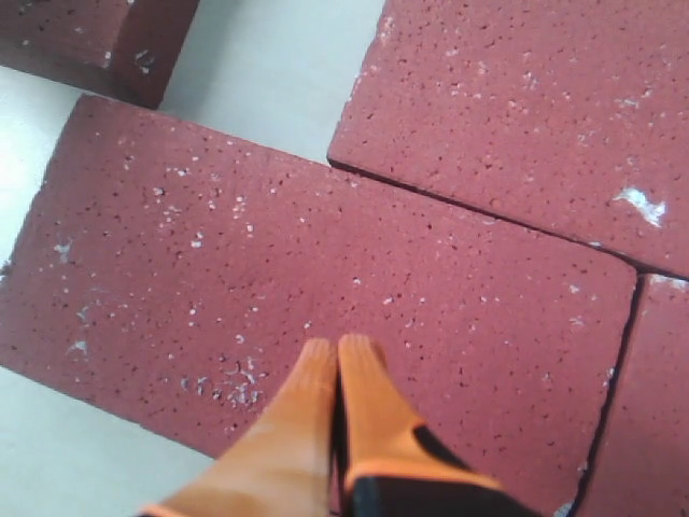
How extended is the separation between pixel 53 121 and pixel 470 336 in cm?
23.9

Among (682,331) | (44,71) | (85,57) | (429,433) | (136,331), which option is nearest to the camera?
(429,433)

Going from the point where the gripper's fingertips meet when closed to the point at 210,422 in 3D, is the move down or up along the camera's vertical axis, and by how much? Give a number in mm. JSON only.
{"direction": "down", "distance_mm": 38}

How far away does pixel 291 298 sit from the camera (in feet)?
0.667

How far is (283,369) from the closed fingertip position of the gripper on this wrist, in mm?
84

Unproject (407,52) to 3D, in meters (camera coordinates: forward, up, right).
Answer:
(0.214, 0.074, 0.026)

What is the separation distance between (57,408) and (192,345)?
0.103m

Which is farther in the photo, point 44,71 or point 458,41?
point 44,71

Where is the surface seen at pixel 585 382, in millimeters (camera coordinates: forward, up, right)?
(186, -51, 84)

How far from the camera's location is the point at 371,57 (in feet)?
0.707

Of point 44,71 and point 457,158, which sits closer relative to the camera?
point 457,158

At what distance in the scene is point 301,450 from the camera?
0.073m

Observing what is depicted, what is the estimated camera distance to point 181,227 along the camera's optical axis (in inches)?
8.40

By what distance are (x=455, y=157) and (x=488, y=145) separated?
0.013 metres

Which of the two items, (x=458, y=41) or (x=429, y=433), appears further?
(x=458, y=41)

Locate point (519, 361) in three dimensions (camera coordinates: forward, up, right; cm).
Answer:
(19.0, -4.4, 6.3)

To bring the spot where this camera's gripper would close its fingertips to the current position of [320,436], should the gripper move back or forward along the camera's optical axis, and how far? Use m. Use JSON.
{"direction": "back", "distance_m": 0.043}

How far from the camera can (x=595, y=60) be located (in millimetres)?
203

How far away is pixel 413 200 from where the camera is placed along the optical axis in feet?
0.668

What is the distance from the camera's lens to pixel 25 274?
21.7 cm

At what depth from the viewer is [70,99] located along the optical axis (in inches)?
11.15

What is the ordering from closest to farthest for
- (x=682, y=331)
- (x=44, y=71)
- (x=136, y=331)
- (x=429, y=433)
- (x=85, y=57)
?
(x=429, y=433) < (x=682, y=331) < (x=136, y=331) < (x=85, y=57) < (x=44, y=71)

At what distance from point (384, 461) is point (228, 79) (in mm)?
242

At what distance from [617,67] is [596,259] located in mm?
73

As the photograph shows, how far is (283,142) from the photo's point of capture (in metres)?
0.266

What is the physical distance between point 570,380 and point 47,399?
0.770 ft

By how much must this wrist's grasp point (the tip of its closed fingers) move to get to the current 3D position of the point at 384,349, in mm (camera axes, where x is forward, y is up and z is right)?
(76, -10, 16)
